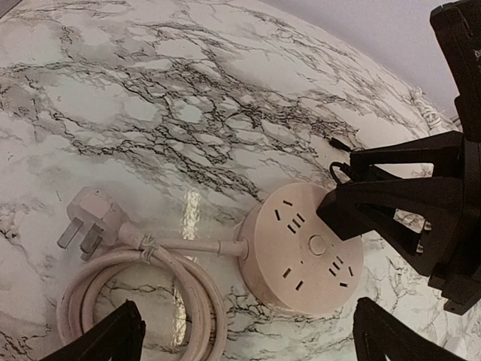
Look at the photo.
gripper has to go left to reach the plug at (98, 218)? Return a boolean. True
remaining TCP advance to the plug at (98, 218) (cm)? 4.4
